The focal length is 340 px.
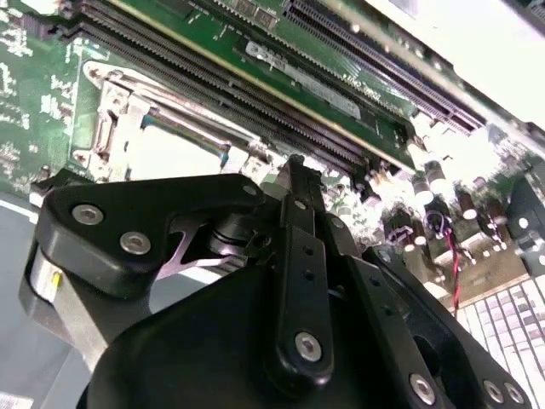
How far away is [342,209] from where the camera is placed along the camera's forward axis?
184 millimetres

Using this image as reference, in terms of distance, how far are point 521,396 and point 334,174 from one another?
0.371 ft

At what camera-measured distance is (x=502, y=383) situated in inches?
3.19

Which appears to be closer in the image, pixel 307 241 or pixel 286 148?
pixel 307 241

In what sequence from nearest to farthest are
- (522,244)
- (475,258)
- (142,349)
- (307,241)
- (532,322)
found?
(142,349), (307,241), (522,244), (475,258), (532,322)

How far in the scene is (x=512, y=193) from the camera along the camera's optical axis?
6.56 inches

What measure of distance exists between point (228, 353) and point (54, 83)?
152 mm

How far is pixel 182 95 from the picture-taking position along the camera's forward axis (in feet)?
0.480

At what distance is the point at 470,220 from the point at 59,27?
0.200 metres

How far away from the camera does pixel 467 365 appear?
81 millimetres

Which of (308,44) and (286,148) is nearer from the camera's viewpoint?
(308,44)

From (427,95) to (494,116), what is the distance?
6.9 centimetres

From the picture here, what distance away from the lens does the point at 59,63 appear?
14.5 cm

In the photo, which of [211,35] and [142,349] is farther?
[211,35]

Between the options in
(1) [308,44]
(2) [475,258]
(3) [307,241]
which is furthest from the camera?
(2) [475,258]

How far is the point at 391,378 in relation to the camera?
0.064 metres

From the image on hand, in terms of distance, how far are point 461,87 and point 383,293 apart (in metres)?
0.052

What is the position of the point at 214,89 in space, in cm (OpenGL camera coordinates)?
(-2.4, 4.7, -14.2)

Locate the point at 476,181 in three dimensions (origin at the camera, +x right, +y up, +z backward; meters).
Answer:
(0.100, 0.010, -0.163)

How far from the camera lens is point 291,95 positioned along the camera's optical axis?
0.110 metres

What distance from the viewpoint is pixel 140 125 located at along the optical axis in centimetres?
15.6

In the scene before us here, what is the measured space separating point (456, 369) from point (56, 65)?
18.4 centimetres

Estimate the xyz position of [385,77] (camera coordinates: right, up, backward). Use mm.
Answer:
(42, 46, -123)
